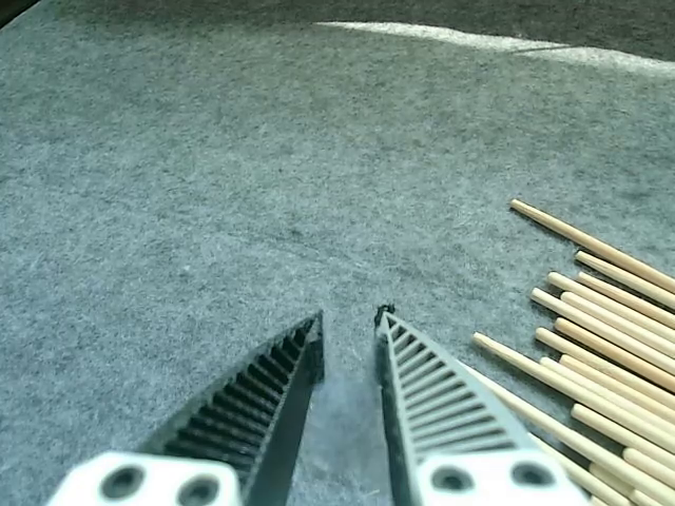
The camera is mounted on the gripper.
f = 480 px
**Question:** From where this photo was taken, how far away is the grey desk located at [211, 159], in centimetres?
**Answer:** About 29.3 centimetres from the camera.

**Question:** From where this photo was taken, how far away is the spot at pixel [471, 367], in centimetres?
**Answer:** About 20.1 centimetres from the camera.

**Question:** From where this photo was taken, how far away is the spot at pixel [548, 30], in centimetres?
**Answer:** About 33.4 centimetres from the camera.

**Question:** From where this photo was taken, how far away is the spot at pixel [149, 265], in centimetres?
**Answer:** About 25.0 centimetres from the camera.

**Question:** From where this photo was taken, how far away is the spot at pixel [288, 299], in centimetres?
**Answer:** About 22.9 centimetres from the camera.

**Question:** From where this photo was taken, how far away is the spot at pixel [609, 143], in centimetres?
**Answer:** About 26.6 centimetres from the camera.

